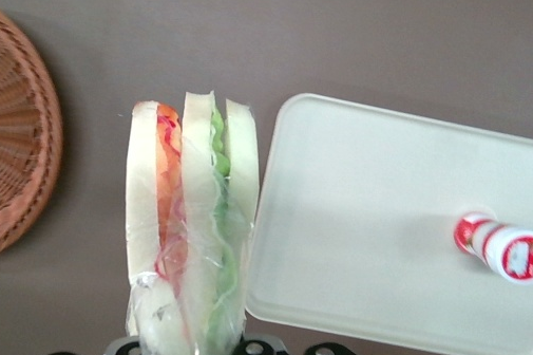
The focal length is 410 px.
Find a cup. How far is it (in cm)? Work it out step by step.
Pixel: (506, 250)
Opposite edges: (494, 271), (510, 225)
Size in pixels = sqrt((510 - 494)**2 + (271 - 225)**2) = 49 px
Physical size ~ 4.8 cm
Depth = focal length * physical size / size in pixels = 410 * 4.8 / 49 = 40.2 cm
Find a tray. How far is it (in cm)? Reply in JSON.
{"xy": [346, 265], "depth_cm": 47.6}
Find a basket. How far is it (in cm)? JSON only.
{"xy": [10, 182], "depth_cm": 45.3}
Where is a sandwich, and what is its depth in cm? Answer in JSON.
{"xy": [190, 211], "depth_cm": 12.8}
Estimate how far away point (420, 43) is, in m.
0.448
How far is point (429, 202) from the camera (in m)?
0.466
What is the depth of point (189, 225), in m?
0.126
